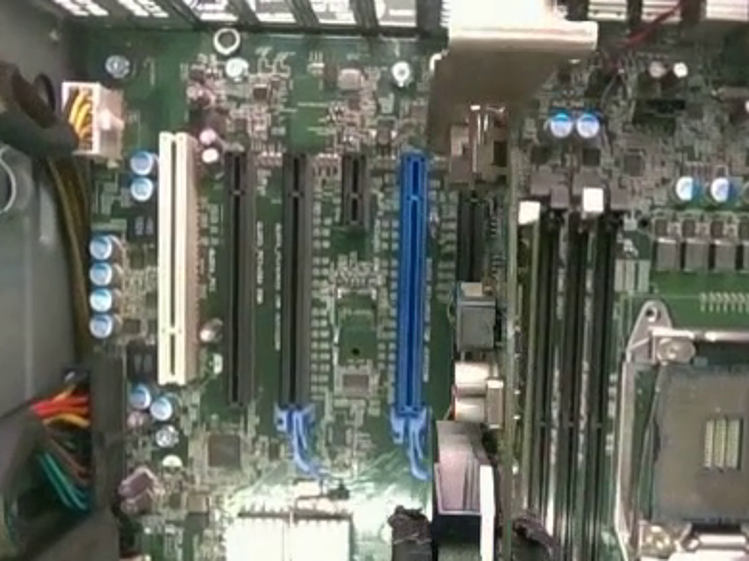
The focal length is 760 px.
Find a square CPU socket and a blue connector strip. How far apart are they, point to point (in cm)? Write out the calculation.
Square CPU socket: at (723, 421), depth ≈ 27.7 cm
Blue connector strip: at (410, 414), depth ≈ 26.7 cm
Offset in the image plane ≈ 11.5 cm
Depth offset = 27.7 - 26.7 = 1.0 cm
Straight-line distance = sqrt(offset in the image plane^2 + depth offset^2) = sqrt(11.5^2 + 1.0^2) = 11.5 cm
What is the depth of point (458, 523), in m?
0.14
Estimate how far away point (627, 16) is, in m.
0.25
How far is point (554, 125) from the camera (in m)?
0.26
